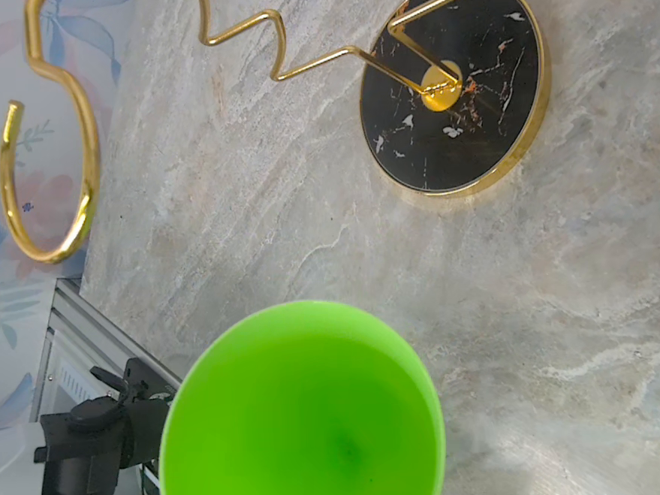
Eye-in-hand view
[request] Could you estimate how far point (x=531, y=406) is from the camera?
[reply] 350mm or so.
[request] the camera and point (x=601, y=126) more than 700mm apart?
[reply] no
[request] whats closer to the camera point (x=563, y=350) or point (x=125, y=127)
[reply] Point (x=563, y=350), I think.
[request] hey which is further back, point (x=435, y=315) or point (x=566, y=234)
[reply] Point (x=435, y=315).
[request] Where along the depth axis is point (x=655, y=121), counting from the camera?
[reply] Depth: 309mm.
